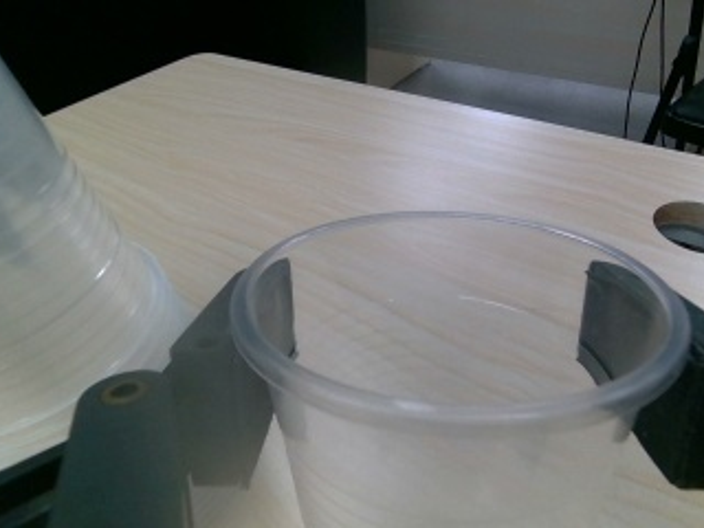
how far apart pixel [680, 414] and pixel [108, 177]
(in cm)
Pixel [108, 177] lies at a distance from pixel [680, 414] of about 40.3 centimetres.

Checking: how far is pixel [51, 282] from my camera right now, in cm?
The photo places pixel [51, 282] at a depth of 10.9 centimetres.

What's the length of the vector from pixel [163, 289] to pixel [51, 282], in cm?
A string stretched from pixel [163, 289] to pixel [51, 282] would measure 3.6 centimetres.

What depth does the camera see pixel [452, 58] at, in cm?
The camera is separated from pixel [452, 58] by 163.5 centimetres.

